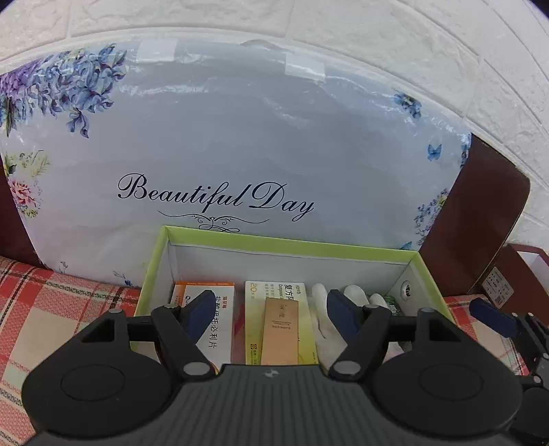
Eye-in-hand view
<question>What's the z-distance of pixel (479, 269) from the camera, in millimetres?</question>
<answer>I'd estimate 323 mm.</answer>
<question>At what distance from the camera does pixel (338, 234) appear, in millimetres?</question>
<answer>Somewhere near 243 mm.</answer>
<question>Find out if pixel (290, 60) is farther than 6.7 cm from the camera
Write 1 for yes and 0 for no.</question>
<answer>1</answer>
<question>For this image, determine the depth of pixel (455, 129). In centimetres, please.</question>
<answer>Maybe 18.3 cm.</answer>
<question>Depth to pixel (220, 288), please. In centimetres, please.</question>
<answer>Its depth is about 25.5 cm.</answer>
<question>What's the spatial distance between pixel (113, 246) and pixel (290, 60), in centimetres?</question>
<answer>That's roughly 23.8 cm.</answer>
